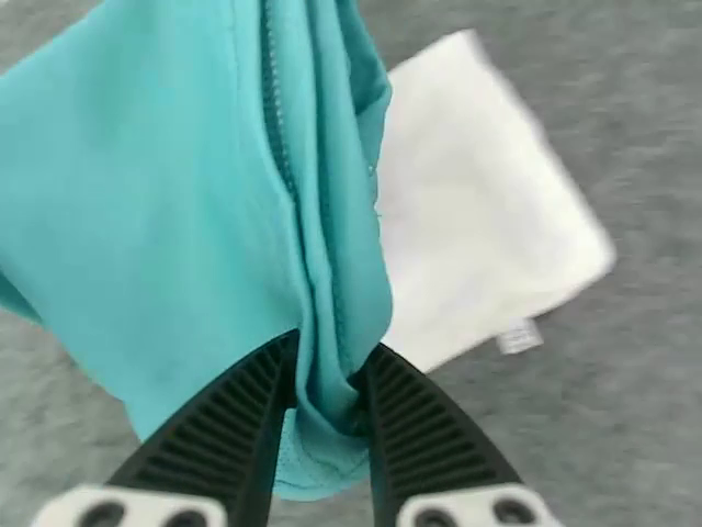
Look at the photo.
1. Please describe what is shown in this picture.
A gripper with black ribbed fingers holds a piece of teal fabric above a grey surface, on which a folded white cloth with a small tag is lying.
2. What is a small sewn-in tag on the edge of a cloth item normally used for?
Giving brand, size or care information.
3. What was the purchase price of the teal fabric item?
The photo cannot show its price.
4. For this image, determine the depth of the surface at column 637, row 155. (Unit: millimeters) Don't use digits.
Two hundred thirty-nine millimetres
